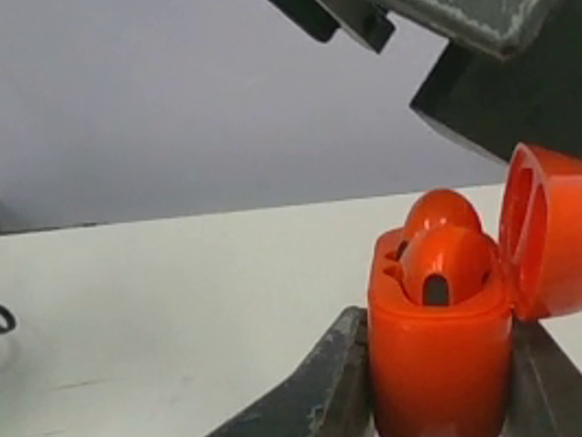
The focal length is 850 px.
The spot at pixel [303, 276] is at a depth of 656 mm.
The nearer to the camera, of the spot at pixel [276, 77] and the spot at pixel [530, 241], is the spot at pixel [530, 241].
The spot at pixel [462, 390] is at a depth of 113 mm.
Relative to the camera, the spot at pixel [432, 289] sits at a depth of 115 mm.
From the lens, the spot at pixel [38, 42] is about 740 mm away.
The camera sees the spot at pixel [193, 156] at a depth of 814 mm.
